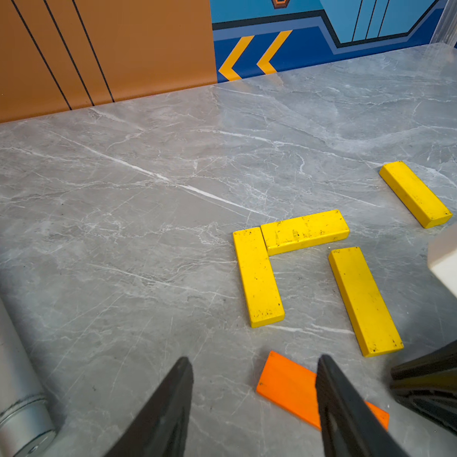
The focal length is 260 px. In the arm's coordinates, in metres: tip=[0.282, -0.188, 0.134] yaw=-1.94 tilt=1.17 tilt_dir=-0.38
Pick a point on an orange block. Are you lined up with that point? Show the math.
Orange block: pixel (285, 386)
Where the gripper would land if lowered vertically: (250, 411)
Gap right in the image ≈ 0.026 m
Gap up in the image ≈ 0.013 m
Image right, in the arm's axes = (cos(yaw), sin(yaw)) = (cos(-1.94), sin(-1.94)) = (-0.361, -0.933)
Image up, in the arm's axes = (-sin(yaw), cos(yaw)) = (0.933, -0.361)
Move = gap right * image right + gap up * image up = 0.026 * (-0.361, -0.933) + 0.013 * (0.933, -0.361) = (0.003, -0.029) m
Target = tip + move = (0.282, -0.188) + (0.003, -0.029) = (0.285, -0.217) m
Length of the move = sqrt(0.003^2 + (-0.029)^2) = 0.029 m
Lined up (within 0.02 m)? 0.029 >= 0.02, so no
